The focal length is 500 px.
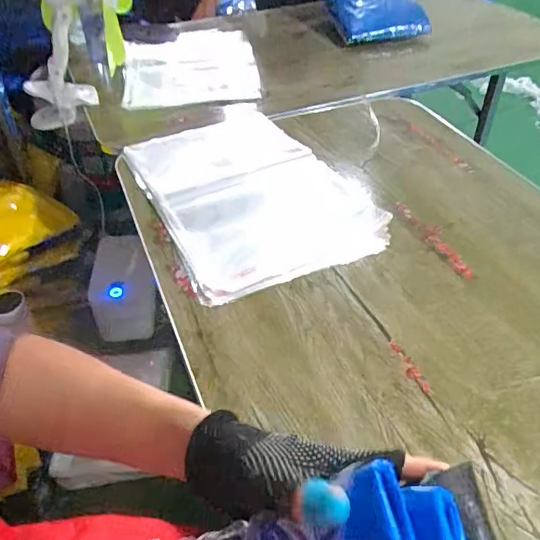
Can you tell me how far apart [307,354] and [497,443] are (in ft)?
0.656

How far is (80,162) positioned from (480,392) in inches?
37.86

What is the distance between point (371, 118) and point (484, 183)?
24.9 centimetres

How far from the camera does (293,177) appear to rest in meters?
0.780

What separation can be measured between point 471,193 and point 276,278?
36.4 centimetres

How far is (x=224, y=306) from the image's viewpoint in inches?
23.17

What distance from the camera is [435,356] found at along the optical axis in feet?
1.772

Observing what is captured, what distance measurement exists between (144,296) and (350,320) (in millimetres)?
716

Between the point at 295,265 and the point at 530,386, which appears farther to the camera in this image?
the point at 295,265

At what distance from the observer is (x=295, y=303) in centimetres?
59.9

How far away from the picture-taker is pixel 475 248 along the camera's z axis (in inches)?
26.72

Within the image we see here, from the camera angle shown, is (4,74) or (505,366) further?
(4,74)

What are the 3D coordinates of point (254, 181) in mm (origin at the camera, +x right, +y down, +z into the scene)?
(-24, -140, 793)

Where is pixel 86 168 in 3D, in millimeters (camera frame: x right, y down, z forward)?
(-417, -231, 1133)

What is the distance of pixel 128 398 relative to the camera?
0.342 metres

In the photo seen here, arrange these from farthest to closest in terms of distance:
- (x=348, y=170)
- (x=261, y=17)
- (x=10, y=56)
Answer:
1. (x=261, y=17)
2. (x=10, y=56)
3. (x=348, y=170)

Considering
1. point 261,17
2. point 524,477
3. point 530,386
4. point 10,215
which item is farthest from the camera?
point 261,17

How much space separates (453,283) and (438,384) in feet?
0.545

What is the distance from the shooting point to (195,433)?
30.7 cm

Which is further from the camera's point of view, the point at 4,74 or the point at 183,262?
the point at 4,74

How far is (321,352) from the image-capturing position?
1.767ft

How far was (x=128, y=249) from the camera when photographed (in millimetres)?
1185

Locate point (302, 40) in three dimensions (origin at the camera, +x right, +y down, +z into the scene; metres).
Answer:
(0.083, -0.582, 1.265)
